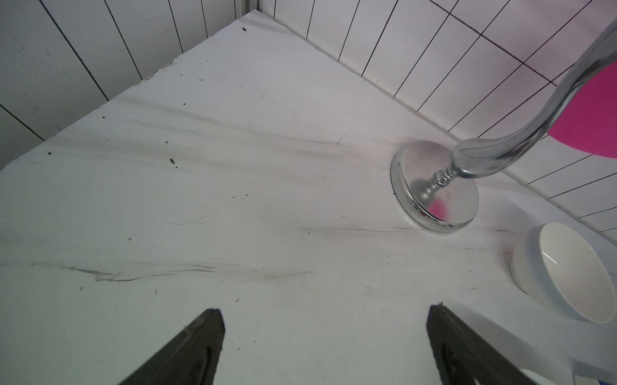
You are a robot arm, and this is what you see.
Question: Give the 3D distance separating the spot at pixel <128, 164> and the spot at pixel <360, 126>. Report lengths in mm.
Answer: 315

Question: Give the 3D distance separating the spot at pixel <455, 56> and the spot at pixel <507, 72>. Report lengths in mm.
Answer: 82

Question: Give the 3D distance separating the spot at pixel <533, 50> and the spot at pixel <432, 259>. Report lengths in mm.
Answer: 320

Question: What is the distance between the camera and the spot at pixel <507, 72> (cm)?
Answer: 34.0

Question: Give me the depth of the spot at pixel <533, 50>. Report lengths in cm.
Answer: 31.1

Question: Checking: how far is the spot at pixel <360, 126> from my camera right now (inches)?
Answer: 14.2

